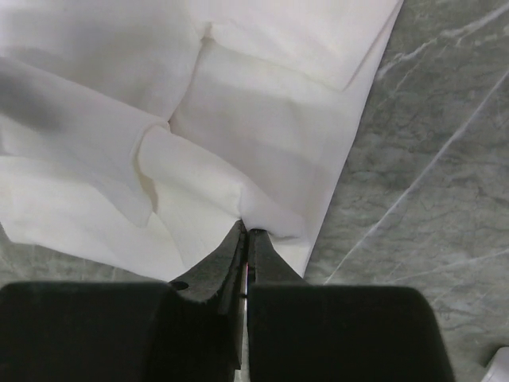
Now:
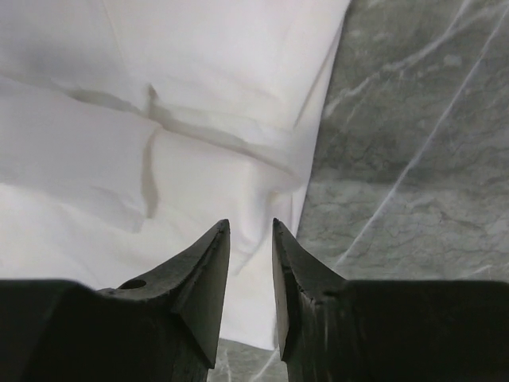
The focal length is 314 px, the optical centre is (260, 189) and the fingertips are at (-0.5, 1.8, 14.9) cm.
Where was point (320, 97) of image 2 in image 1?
[377, 58]
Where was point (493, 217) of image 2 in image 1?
out of view
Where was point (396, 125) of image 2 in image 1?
[446, 94]
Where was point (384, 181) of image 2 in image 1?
[426, 151]
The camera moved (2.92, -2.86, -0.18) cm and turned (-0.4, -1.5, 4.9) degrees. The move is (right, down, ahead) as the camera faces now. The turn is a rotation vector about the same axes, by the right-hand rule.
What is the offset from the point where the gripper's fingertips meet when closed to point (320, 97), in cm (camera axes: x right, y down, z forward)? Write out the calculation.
Match in image 1: (377, 58)
Lens distortion: small
Without the rotation = (377, 58) rotated by (0.4, 1.5, -4.9) degrees = (375, 44)
Disparity in x = 375 - 320 = 55 px
Pixels from centre = 375 - 260 = 115 px
Depth = (focal length × move right - pixels from centre × move ahead) / disparity = (314 × 2.92 - 115 × (-0.18)) / 55 = (916.88 - (-20.7)) / 55 = 937.58 / 55 = 17.0 cm
Right of the camera = (x - centre x) × depth / focal length = (320 - 260) × 17.0 / 314 = 3.2 cm
Down from the camera = (y - centre y) × depth / focal length = (97 - 189) × 17.0 / 314 = -5.0 cm
From the fingertips = (right, down, depth) - fingertips = (3.2, -5.0, 17.0) - (-0.5, 1.8, 14.9) = (3.7, -6.8, 2.1) cm
Would the fingertips close on that exact spot? no
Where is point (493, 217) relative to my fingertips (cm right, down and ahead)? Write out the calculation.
Match in image 1: out of view, so can't triangulate
Estimated depth ≈ 19.0 cm
Right of the camera ≈ 14.3 cm
Down from the camera ≈ 1.7 cm
From the fingertips = (right, down, depth) - fingertips = (14.3, 1.7, 19.0) - (-0.5, 1.8, 14.9) = (14.8, -0.1, 4.1) cm
Would the fingertips close on that exact spot? no
